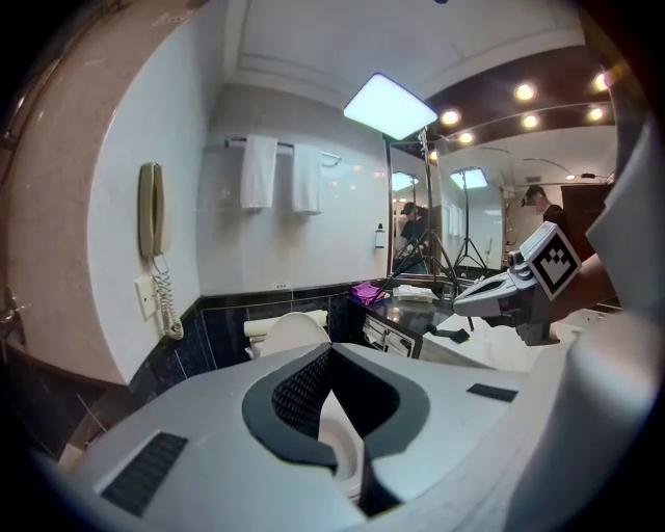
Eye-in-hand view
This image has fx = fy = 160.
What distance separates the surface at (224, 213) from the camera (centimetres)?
63.6 cm
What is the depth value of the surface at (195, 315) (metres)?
0.530 m
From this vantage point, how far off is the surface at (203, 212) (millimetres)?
588 mm
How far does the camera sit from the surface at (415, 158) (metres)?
1.004 m
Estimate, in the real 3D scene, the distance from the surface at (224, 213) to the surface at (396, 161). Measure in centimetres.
123.7 cm
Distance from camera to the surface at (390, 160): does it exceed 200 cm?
no
